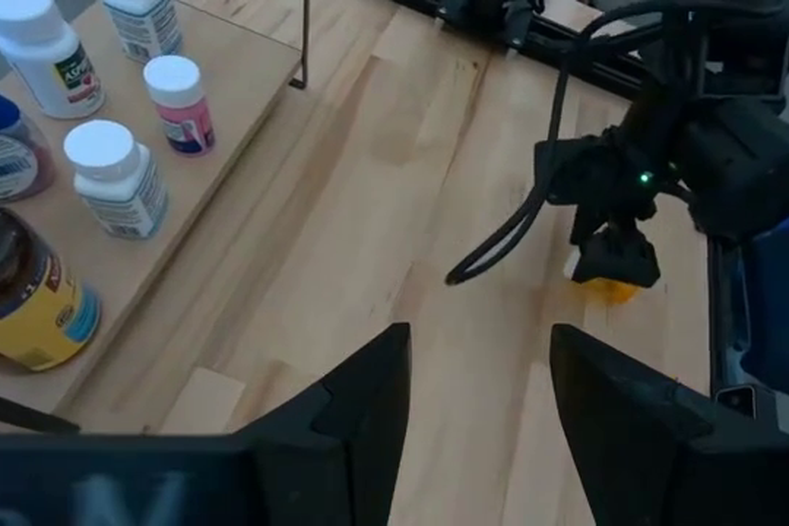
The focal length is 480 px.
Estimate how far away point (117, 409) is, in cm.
35.0
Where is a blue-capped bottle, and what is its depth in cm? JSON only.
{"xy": [13, 165], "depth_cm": 33.2}
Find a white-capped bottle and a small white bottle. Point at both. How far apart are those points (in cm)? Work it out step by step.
White-capped bottle: pixel (157, 34), depth ≈ 42.2 cm
Small white bottle: pixel (117, 181), depth ≈ 31.6 cm
Gap across the image ≈ 15.7 cm
Depth gap = 42.2 − 31.6 = 10.6 cm
Straight-line distance = √(gap across the image² + depth gap²) = √(15.7² + 10.6²) = 18.9 cm
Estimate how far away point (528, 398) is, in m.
0.44
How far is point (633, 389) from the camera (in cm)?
7.4
